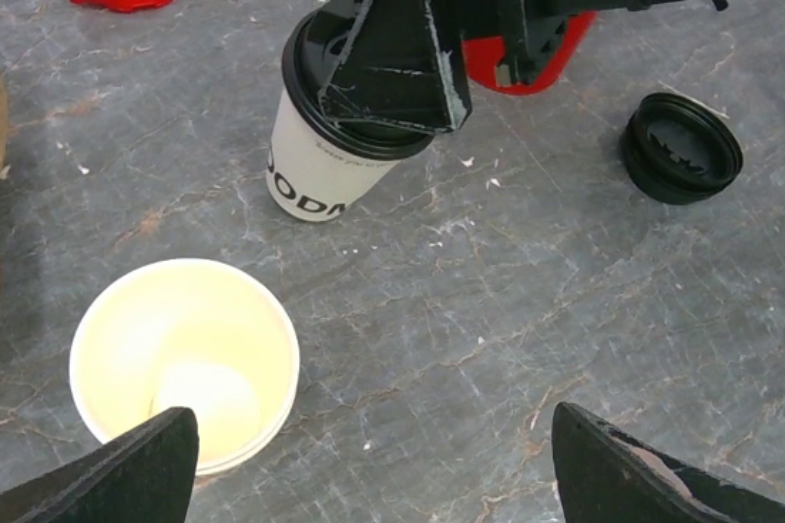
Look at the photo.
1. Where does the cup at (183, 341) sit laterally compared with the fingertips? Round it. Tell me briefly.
Looks like 9 cm to the left.
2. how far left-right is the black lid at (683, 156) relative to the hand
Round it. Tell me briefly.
About 24 cm to the right, I think.
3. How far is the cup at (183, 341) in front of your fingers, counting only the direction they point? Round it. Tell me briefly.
About 11 cm.
